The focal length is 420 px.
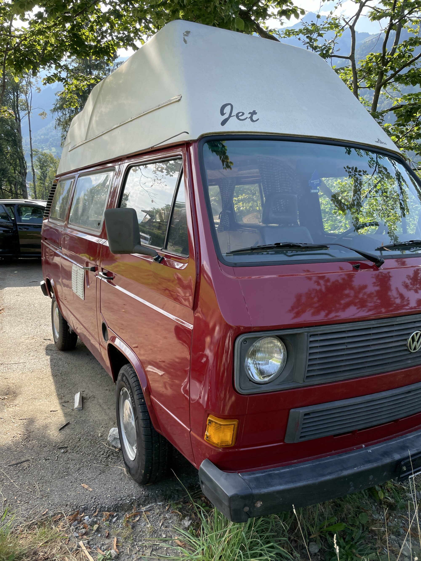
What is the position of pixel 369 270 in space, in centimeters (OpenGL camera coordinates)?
(83, 5, -221)

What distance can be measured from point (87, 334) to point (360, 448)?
2717 millimetres

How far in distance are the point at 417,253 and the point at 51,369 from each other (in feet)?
13.7

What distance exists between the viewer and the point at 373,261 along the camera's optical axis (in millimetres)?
2279

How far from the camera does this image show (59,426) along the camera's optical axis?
3.77 meters

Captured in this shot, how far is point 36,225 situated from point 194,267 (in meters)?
11.3

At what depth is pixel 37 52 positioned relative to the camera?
9688 mm

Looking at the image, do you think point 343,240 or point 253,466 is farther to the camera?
point 343,240

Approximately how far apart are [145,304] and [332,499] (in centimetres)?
146

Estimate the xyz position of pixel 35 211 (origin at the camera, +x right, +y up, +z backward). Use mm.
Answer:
(-5109, 1998, -12375)

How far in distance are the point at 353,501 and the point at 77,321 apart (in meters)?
3.03

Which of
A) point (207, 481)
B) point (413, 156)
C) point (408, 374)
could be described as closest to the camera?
point (207, 481)

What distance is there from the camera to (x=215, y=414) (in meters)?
1.91

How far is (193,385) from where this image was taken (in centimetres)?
205

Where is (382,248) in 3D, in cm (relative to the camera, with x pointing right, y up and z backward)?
(101, 19, -250)

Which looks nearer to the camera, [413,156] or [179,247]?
[179,247]

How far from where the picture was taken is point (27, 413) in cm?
397

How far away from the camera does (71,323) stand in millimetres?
4781

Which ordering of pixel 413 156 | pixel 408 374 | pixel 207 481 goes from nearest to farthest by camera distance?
1. pixel 207 481
2. pixel 408 374
3. pixel 413 156

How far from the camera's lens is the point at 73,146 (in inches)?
199

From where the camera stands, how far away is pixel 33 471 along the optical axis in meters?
3.12

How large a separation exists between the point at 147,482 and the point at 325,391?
1.54 metres

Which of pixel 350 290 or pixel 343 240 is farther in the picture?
pixel 343 240
